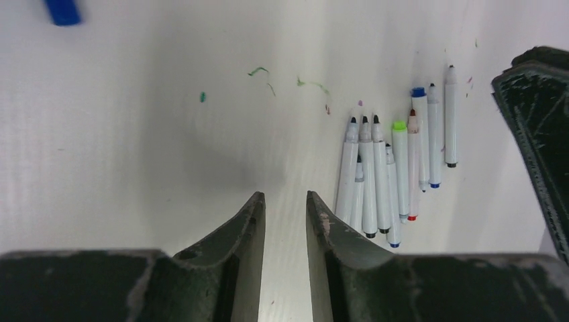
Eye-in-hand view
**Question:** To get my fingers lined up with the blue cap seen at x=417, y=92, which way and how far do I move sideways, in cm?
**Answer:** 9.3 centimeters right

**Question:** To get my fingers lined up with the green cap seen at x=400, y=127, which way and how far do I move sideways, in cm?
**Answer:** 8.0 centimeters right

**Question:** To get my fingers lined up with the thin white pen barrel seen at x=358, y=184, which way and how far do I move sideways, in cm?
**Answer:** 4.8 centimeters right

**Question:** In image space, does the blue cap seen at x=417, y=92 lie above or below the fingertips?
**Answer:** Above

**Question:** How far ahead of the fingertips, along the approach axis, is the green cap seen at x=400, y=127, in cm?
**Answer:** Approx. 6.7 centimeters

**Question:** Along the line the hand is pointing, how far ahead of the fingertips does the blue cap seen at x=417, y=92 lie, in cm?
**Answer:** Approx. 8.5 centimeters

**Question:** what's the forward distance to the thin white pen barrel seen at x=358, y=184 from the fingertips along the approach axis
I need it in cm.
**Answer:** Approx. 2.9 centimeters

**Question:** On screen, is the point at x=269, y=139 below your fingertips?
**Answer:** No

